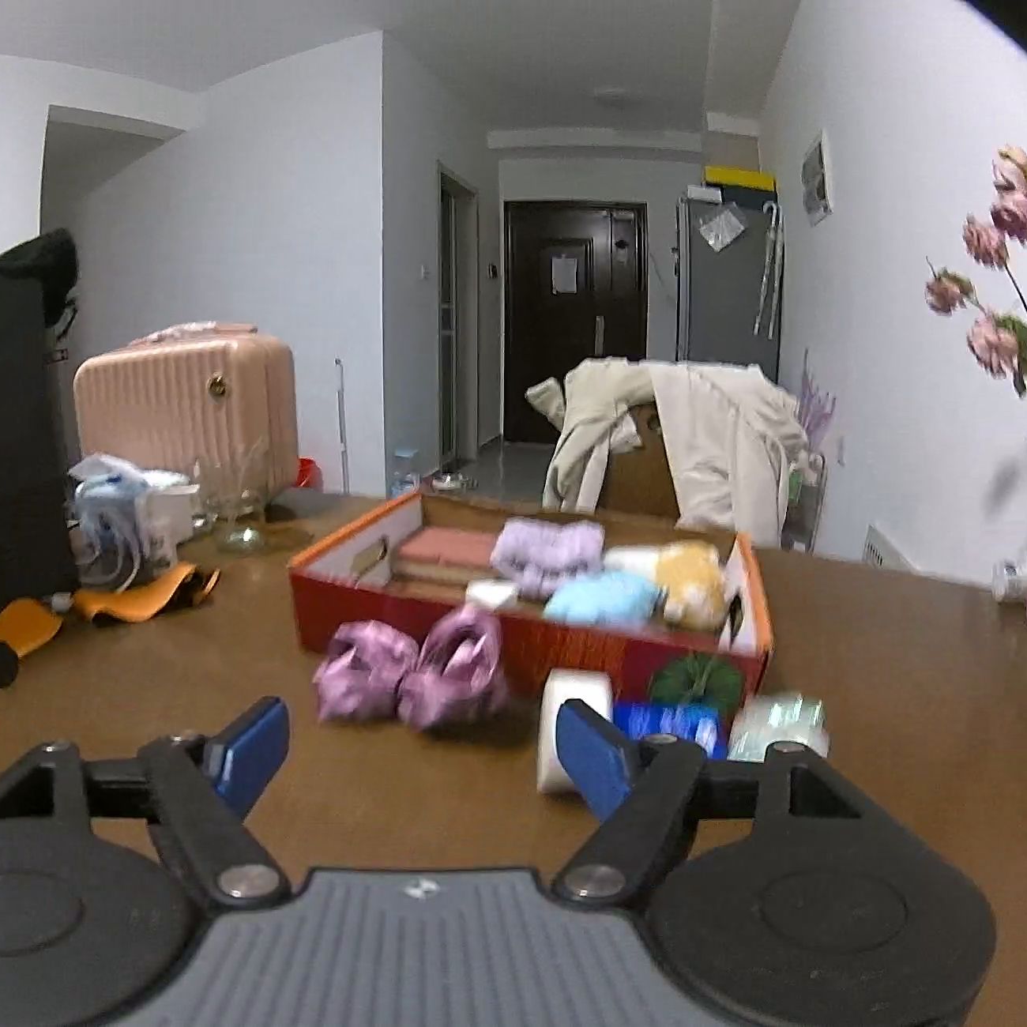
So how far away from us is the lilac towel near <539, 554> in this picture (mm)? approx. 498mm
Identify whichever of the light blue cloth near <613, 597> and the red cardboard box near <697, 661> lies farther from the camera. the light blue cloth
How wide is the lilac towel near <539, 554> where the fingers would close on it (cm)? approx. 9.4cm
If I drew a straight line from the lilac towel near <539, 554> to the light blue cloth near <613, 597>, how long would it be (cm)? approx. 9.7cm
